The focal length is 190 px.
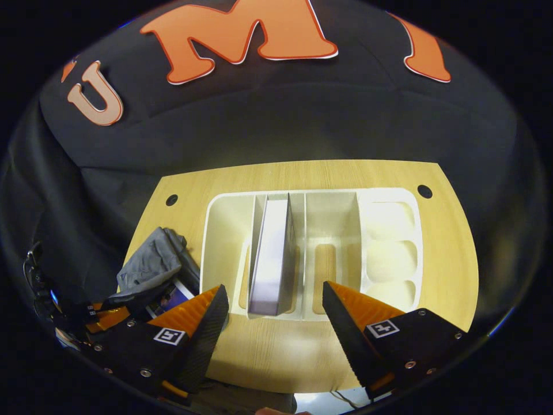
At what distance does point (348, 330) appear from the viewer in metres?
0.08

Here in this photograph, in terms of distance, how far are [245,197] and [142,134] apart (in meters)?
0.45

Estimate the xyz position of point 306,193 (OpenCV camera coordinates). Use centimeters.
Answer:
(4.7, -2.4, 28.5)

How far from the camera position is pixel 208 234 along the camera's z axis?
31.0 centimetres

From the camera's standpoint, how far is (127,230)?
0.77 metres

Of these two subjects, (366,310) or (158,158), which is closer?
(366,310)

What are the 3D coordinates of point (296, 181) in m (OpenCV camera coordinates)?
(0.059, -0.084, 0.528)

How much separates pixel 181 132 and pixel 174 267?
420mm

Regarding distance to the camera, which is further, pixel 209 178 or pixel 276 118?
pixel 209 178

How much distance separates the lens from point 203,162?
0.58 meters

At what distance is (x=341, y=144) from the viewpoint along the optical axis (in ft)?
1.51

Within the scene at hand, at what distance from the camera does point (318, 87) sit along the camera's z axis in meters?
0.30

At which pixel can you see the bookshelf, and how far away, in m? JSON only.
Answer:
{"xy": [392, 242], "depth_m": 0.232}

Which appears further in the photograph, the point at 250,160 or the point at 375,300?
the point at 250,160

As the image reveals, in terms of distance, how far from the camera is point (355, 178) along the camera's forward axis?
49.2 cm

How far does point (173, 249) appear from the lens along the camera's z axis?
0.44 metres

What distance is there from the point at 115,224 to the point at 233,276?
804 millimetres

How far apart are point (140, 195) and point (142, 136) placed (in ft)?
1.19
